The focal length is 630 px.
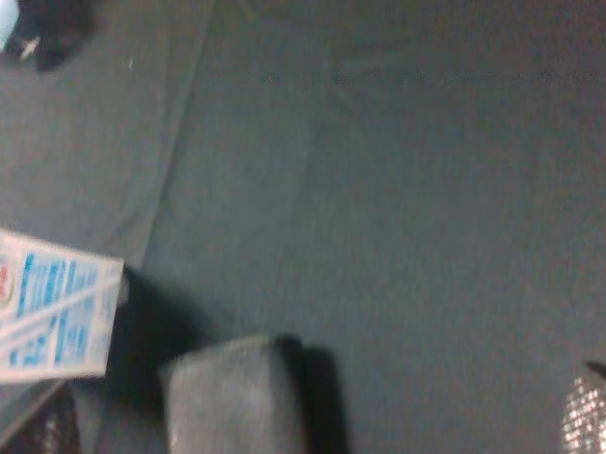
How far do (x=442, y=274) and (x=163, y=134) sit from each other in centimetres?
18.2

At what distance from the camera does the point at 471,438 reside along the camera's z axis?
1.004 feet

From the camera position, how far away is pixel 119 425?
0.347 meters

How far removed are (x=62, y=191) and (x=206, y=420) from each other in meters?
0.173

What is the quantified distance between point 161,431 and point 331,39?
0.778 ft

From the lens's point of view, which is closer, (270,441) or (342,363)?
(270,441)

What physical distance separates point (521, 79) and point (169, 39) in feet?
0.676

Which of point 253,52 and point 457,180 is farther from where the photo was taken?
point 253,52

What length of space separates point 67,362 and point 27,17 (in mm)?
234

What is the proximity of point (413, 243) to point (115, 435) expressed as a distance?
19.2 centimetres

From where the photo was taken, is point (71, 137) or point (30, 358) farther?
point (71, 137)

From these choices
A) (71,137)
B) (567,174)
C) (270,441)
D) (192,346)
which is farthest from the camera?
(71,137)

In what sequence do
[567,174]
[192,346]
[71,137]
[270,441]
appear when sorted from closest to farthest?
[270,441] → [567,174] → [192,346] → [71,137]

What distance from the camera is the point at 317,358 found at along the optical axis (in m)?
0.331

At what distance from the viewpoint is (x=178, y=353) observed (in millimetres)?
349

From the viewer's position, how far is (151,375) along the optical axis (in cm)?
34.9

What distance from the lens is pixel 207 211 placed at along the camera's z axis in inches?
14.25

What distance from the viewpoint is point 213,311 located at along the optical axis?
349 mm

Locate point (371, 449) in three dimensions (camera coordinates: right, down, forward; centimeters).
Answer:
(3.4, 11.1, 31.6)

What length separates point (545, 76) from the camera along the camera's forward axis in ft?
1.081

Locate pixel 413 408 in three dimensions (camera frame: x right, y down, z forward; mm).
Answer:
(55, 90, 315)

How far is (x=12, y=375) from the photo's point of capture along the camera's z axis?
0.281 meters

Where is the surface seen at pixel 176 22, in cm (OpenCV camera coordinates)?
(-7.8, -12.5, 39.2)
